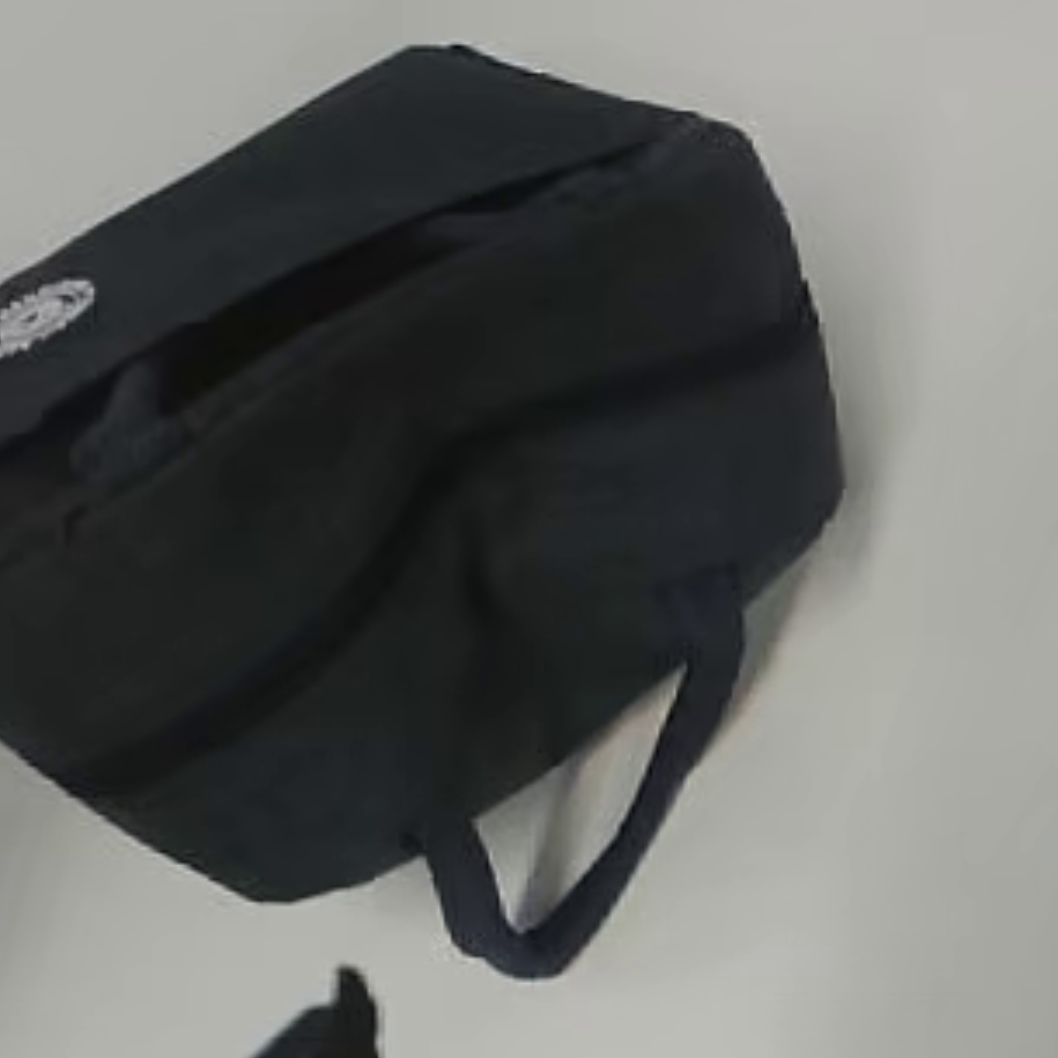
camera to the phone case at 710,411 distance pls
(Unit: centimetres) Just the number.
phone case not visible
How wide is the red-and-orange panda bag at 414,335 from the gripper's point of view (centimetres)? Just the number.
not visible
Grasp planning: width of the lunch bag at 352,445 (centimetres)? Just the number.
20.7
